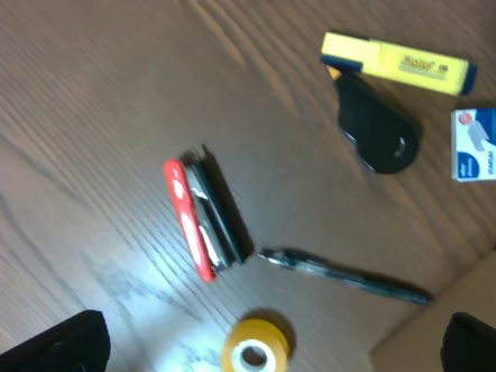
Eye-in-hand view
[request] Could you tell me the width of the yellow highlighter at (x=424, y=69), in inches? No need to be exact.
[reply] About 1 inch.
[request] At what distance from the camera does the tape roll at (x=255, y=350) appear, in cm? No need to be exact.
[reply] That's 32 centimetres.
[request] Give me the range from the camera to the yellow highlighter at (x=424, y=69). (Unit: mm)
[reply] About 269 millimetres from the camera.
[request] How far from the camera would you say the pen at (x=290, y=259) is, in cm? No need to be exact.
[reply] The depth is 30 centimetres.
